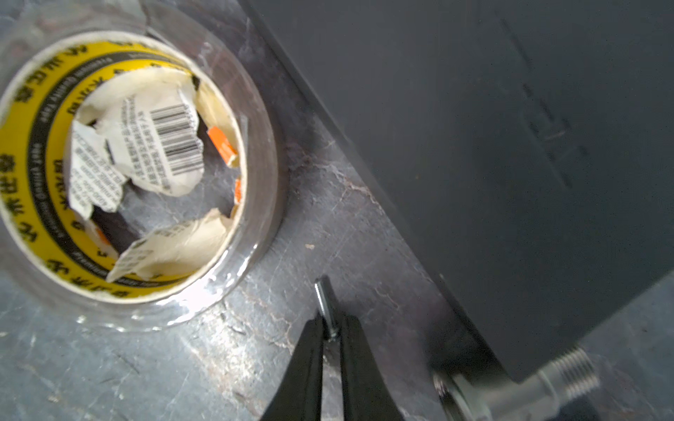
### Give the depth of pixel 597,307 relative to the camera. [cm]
About 7.6cm.

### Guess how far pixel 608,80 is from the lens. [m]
About 0.073m.

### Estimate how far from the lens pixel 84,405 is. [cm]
About 10.2cm.

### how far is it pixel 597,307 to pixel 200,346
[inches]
About 5.7in.

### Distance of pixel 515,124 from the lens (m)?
About 0.073m.

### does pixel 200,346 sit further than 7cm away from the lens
Yes.

